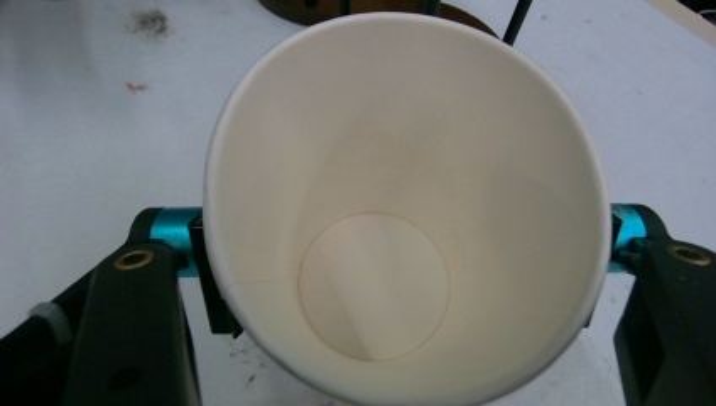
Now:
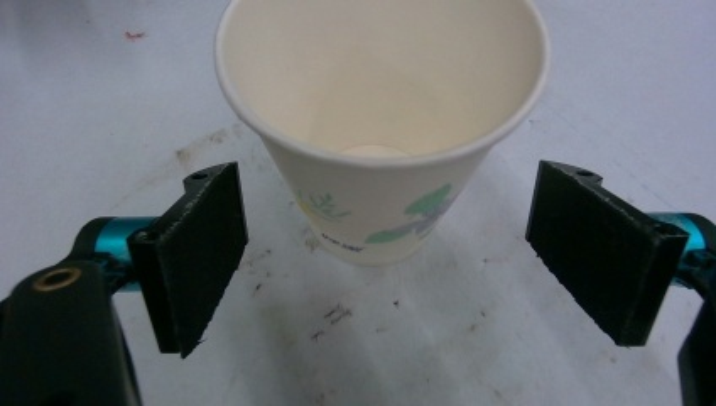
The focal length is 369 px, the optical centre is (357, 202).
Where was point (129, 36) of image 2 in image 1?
[130, 87]
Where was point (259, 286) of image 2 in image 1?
[252, 378]
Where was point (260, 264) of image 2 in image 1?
[255, 353]
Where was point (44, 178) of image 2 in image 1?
[34, 244]
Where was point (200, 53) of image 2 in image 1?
[202, 112]
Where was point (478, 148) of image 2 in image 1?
moved
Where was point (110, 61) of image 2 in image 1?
[110, 115]
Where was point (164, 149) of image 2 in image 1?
hidden
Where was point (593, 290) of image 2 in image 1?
on the gripper
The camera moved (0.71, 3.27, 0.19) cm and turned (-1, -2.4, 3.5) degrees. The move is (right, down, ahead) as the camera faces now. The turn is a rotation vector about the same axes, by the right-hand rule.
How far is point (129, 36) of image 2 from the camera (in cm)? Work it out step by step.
Same point in image 1: (130, 87)
Lens distortion: small
Corrected for the turn = (130, 87) rotated by (1, 2.4, -3.5) degrees = (143, 96)
Shift in y = 96 − 36 = 60 px
Pixels from centre = 96 − 202 = -106 px
Depth = (focal length × move down − pixels from centre × move ahead) / shift = (369 × 3.27 − (-106) × 0.19) / 60 = (1206.63 − (-20.14)) / 60 = 1226.77 / 60 = 20.4 cm
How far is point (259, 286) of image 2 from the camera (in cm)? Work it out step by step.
Same point in image 1: (252, 378)
Lens distortion: small
Corrected for the turn = (252, 378) rotated by (1, 2.4, -3.5) degrees = (280, 374)
Shift in y = 374 − 286 = 88 px
Pixels from centre = 374 − 202 = 172 px
Depth = (focal length × move down − pixels from centre × move ahead) / shift = (369 × 3.27 − 172 × 0.19) / 88 = (1206.63 − 32.68) / 88 = 1173.95 / 88 = 13.3 cm
